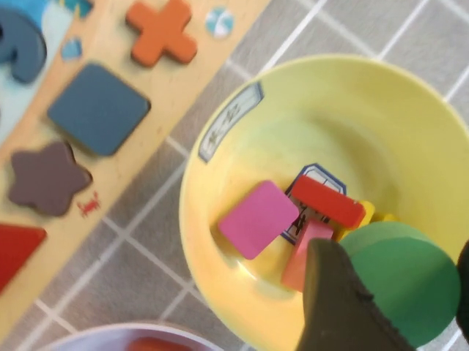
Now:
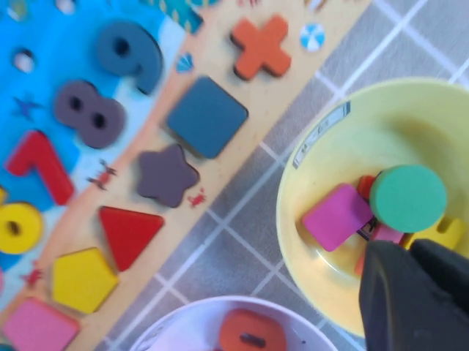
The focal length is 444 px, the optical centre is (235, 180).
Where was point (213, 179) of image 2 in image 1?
[110, 181]
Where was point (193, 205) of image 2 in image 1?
[84, 213]
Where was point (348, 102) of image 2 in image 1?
[260, 81]
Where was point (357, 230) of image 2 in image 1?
[282, 233]
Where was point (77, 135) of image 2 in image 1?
out of view
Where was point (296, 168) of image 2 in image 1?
[206, 162]
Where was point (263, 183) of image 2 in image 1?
[171, 185]
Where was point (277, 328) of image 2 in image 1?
out of view
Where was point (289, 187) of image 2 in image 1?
[198, 183]
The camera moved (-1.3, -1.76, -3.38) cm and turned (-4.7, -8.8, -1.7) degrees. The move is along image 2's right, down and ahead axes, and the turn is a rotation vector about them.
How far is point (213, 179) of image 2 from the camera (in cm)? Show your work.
In image 1: (110, 181)
Lens distortion: small
With the camera's turn undone = (110, 181) rotated by (4.7, 8.8, 1.7) degrees = (181, 142)
Shift in y = 142 − 179 = -37 px
Pixels from centre = 142 − 180 = -38 px
Depth = (focal length × move down − pixels from centre × move ahead) ÷ shift = (444 × (-1.76) − (-38) × (-3.38)) ÷ (-37) = (-781.44 − 128.44) ÷ (-37) = -909.88 ÷ (-37) = 24.6 cm
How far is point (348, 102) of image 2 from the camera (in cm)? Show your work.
In image 1: (260, 81)
Lens distortion: small
With the camera's turn undone = (260, 81) rotated by (4.7, 8.8, 1.7) degrees = (335, 41)
Shift in y = 41 − 102 = -61 px
Pixels from centre = 41 − 180 = -139 px
Depth = (focal length × move down − pixels from centre × move ahead) ÷ shift = (444 × (-1.76) − (-139) × (-3.38)) ÷ (-61) = (-781.44 − 469.82) ÷ (-61) = -1251.26 ÷ (-61) = 20.5 cm
